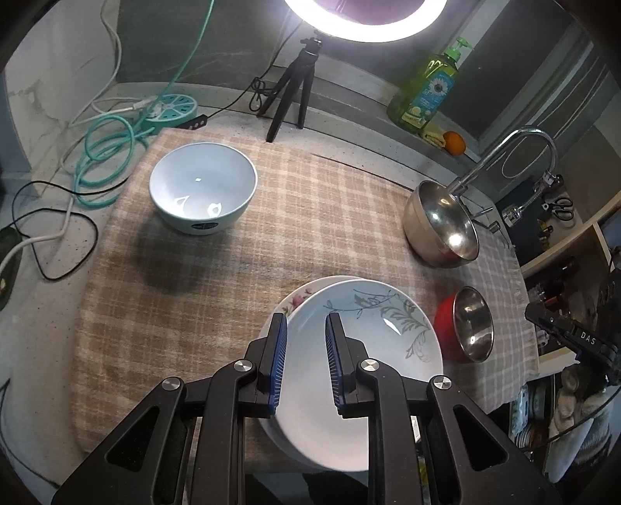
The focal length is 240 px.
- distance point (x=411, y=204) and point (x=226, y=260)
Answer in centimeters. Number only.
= 26.2
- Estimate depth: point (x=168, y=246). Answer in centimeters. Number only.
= 22.3
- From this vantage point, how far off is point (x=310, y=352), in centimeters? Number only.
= 20.9
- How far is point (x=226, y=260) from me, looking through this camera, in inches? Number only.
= 9.5
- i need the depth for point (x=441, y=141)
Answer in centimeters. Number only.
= 48.3
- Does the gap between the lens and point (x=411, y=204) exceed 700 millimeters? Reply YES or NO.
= NO
